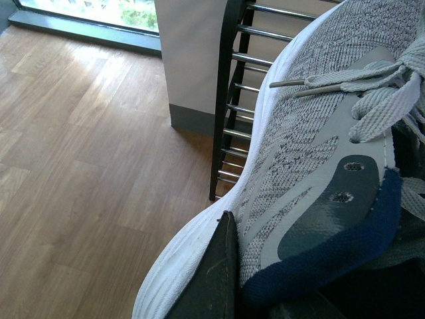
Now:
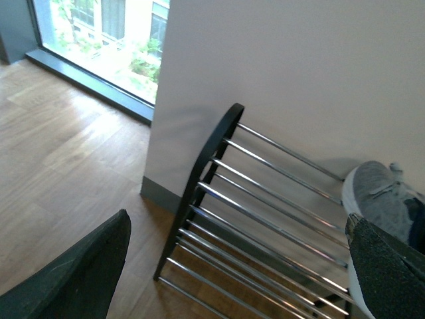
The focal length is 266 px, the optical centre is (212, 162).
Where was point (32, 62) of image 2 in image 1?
[18, 26]
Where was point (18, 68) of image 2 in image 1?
[8, 37]
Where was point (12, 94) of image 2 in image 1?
[13, 65]
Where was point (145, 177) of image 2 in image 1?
[170, 105]
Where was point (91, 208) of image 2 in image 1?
[130, 151]
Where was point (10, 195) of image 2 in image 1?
[52, 159]
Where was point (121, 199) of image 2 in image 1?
[155, 135]
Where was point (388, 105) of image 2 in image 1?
out of view
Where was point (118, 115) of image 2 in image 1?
[124, 56]
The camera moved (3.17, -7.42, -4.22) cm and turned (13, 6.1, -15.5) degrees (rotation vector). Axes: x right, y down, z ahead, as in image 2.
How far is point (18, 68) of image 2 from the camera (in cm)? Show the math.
Same point in image 1: (8, 37)
Lens distortion: small
Without the rotation = (8, 37) rotated by (-13, -6.1, 15.5) degrees = (17, 46)
Shift in y = 46 − 68 = -22 px
Pixels from centre = 46 − 162 = -116 px
Depth = (focal length × move down − pixels from centre × move ahead) ÷ shift = (266 × (-7.42) − (-116) × (-4.22)) ÷ (-22) = (-1973.72 − 489.52) ÷ (-22) = -2463.24 ÷ (-22) = 112.0 cm
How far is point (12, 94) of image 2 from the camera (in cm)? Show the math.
Same point in image 1: (13, 65)
Lens distortion: small
Without the rotation = (13, 65) rotated by (-13, -6.1, 15.5) degrees = (10, 71)
Shift in y = 71 − 94 = -23 px
Pixels from centre = 71 − 162 = -91 px
Depth = (focal length × move down − pixels from centre × move ahead) ÷ shift = (266 × (-7.42) − (-91) × (-4.22)) ÷ (-23) = (-1973.72 − 384.02) ÷ (-23) = -2357.74 ÷ (-23) = 102.5 cm
